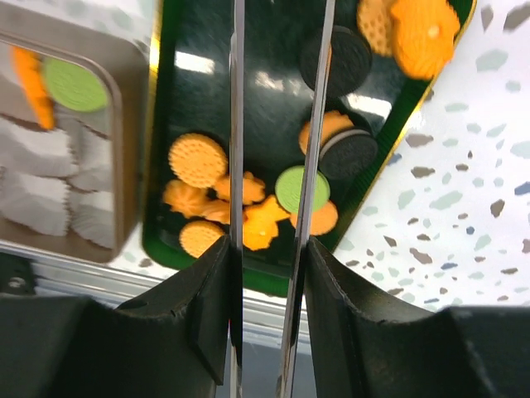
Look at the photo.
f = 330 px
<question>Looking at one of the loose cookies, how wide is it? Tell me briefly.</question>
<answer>The loose cookies: about 4.7 cm.</answer>
